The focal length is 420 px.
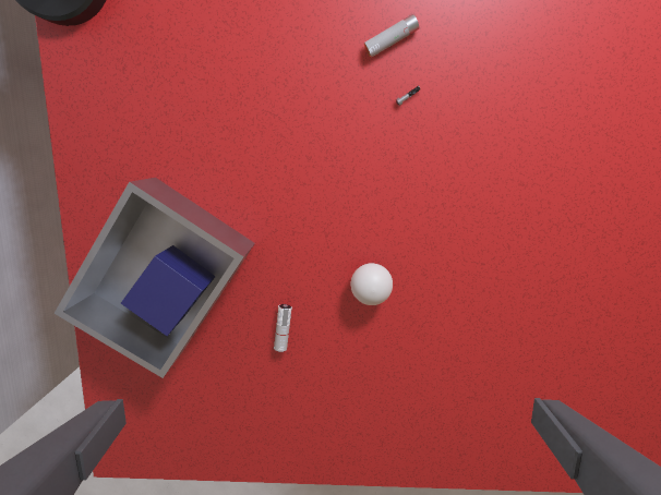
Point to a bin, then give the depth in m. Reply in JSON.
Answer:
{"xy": [130, 256], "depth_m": 0.448}

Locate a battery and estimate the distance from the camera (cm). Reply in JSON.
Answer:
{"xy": [283, 327], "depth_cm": 45.3}

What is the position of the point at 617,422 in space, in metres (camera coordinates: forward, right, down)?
(0.490, 0.333, 0.202)

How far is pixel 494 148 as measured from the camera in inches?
16.58

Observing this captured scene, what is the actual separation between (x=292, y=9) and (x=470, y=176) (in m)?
0.233

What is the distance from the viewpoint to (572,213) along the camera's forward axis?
0.435m

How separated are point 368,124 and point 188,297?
9.55 inches

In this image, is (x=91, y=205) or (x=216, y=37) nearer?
(x=216, y=37)

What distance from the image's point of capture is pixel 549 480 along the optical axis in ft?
1.671

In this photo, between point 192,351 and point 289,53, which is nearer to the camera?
point 289,53

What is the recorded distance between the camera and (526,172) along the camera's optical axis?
42.6 cm

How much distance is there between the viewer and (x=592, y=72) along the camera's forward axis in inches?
15.90

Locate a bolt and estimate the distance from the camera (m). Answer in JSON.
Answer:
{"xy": [407, 95], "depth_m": 0.405}

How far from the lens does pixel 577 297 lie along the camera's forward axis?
0.456 meters

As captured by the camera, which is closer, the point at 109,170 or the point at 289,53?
the point at 289,53

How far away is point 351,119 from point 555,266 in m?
0.263

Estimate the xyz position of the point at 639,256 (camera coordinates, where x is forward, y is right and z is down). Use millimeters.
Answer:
(445, 324, 10)

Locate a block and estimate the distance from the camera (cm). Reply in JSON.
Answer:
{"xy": [167, 289], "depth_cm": 40.7}

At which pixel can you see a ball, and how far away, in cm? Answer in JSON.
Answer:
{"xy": [371, 284], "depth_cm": 41.1}

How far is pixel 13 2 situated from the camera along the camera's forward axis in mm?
612

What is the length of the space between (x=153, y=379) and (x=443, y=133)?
0.416 metres

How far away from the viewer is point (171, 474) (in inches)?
20.25
